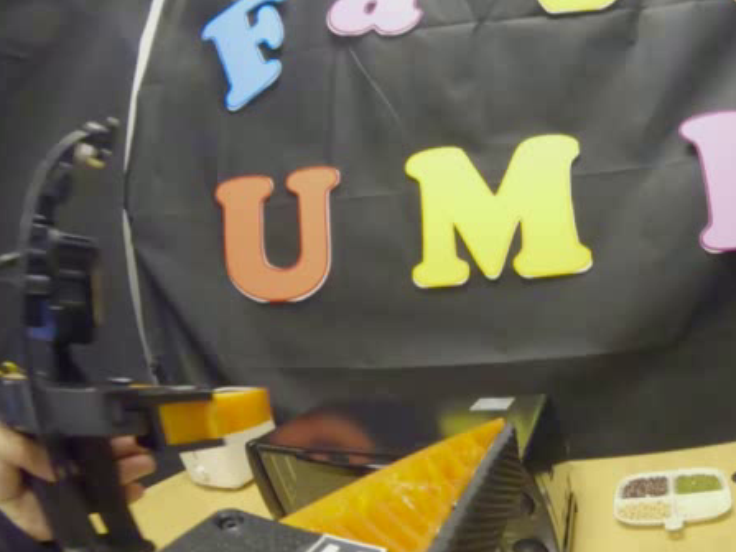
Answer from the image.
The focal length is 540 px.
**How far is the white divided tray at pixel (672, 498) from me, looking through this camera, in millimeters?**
552mm

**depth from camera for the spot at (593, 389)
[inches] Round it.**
35in

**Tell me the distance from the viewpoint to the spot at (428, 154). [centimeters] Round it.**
106cm

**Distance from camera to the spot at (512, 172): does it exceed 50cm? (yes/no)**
Yes

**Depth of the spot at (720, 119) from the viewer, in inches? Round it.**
31in

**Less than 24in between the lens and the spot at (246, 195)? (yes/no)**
No

